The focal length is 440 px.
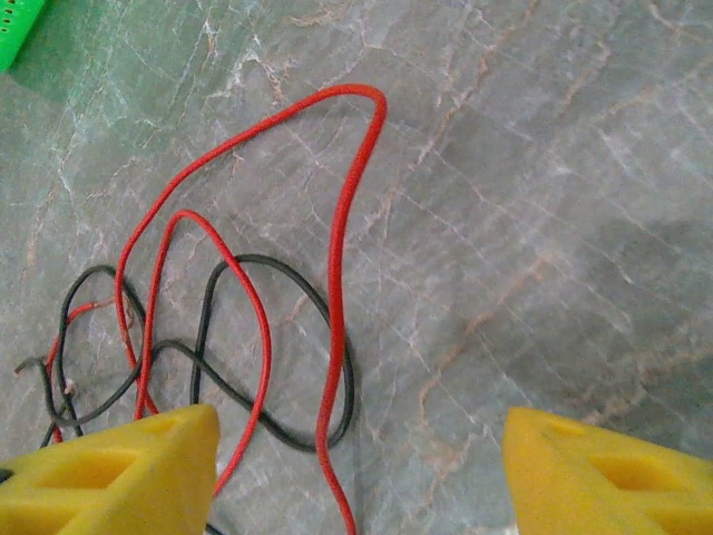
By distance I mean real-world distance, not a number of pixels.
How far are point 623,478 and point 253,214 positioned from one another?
5.70 inches

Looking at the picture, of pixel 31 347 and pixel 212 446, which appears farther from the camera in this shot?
pixel 31 347

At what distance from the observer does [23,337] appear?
0.28 meters

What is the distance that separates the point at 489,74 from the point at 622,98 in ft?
0.12

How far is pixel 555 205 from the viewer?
0.12 metres

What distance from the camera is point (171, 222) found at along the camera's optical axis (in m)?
0.19

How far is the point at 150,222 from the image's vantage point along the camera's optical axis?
21.0 centimetres

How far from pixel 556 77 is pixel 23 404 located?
1.153 feet

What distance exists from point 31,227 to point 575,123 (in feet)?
1.03

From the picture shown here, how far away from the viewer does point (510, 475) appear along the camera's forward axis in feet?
0.29

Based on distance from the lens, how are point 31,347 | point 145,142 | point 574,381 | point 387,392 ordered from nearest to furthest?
1. point 574,381
2. point 387,392
3. point 145,142
4. point 31,347

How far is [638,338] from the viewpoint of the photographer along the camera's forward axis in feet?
0.35

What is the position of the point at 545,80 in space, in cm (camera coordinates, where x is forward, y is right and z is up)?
(11.7, 5.0, 5.0)

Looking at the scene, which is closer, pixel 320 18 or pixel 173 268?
pixel 320 18

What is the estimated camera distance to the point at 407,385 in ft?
0.46

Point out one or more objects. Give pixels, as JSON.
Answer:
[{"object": "red strand", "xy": [323, 436]}]

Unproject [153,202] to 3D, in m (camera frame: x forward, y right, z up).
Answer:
(0.208, -0.100, 0.030)

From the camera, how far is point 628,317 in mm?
108
